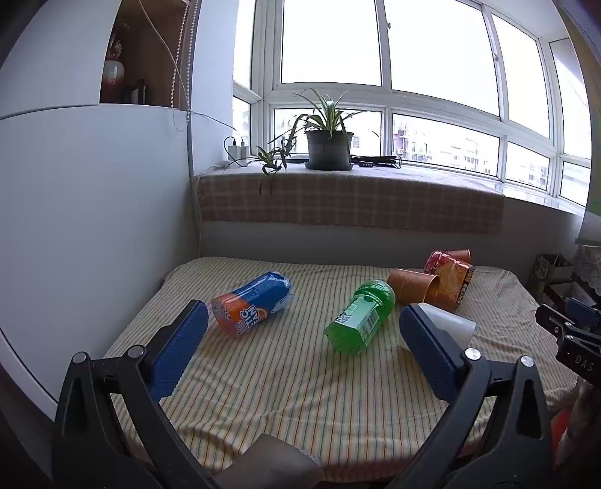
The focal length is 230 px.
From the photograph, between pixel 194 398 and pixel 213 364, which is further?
pixel 213 364

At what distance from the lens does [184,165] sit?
54.8cm

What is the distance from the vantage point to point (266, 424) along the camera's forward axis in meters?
0.184

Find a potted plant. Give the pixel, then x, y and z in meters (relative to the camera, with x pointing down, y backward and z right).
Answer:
(328, 149), at (-0.250, -0.609, 0.077)

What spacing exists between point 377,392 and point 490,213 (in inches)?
23.61

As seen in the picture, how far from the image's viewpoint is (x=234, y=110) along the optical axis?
36.86 inches

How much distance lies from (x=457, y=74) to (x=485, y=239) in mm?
1197

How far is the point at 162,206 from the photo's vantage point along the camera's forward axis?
484 millimetres

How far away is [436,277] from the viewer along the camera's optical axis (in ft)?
1.109

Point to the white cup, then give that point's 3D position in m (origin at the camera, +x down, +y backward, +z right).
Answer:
(450, 325), at (0.106, -0.227, 0.184)

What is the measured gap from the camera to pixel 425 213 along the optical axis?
21.31 inches

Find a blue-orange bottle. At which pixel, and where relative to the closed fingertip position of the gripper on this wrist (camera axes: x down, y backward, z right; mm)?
(253,302), offset (55, -181, -66)

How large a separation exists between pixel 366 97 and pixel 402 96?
21.2cm

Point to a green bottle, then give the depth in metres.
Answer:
[360,318], 0.274 metres

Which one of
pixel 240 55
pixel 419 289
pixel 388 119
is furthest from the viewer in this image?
pixel 388 119

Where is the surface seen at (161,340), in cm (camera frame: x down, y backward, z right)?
(3.9, -7.2, -5.4)

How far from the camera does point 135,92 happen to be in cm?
53.0

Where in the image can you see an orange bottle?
(449,278)

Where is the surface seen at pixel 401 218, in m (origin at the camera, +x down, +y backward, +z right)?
(-0.053, -0.556, 0.257)

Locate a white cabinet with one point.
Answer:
(94,207)

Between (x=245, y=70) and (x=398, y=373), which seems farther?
(x=245, y=70)

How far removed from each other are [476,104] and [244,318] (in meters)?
1.696

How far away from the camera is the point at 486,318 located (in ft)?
1.007
